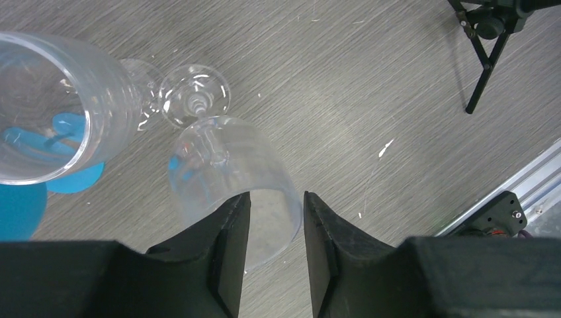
the small black tripod lateral displacement (meters): right: 0.203
